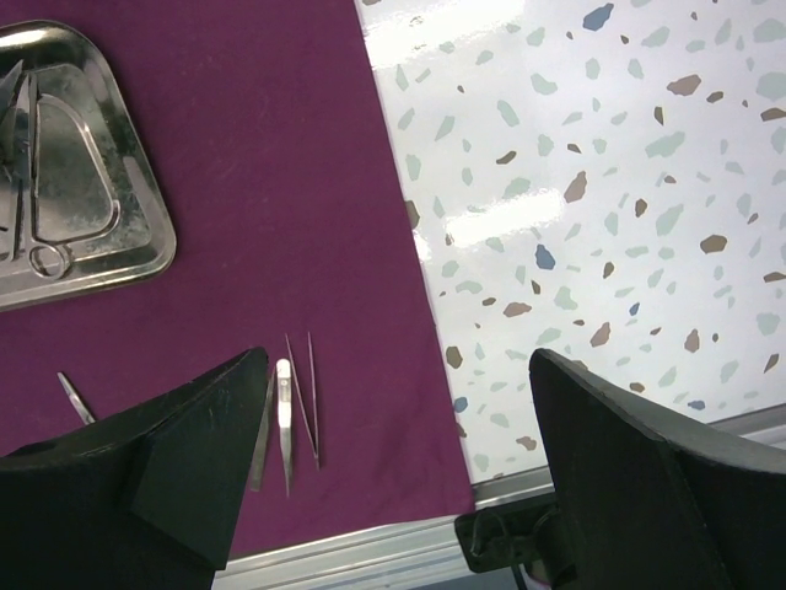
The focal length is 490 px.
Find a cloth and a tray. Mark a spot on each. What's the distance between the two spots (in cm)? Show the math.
Cloth: pixel (252, 101), depth ≈ 30.6 cm
Tray: pixel (100, 203), depth ≈ 32.8 cm
Gap across the image ≈ 12.7 cm
Depth gap = 32.8 − 30.6 = 2.2 cm
Distance = √(gap across the image² + depth gap²) = √(12.7² + 2.2²) = 12.9 cm
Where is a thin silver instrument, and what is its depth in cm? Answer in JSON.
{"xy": [82, 414], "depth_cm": 39.5}
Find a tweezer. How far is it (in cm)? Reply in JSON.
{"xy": [283, 368], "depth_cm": 38.1}
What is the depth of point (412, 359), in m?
0.380
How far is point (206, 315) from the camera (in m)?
0.363
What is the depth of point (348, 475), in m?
0.423
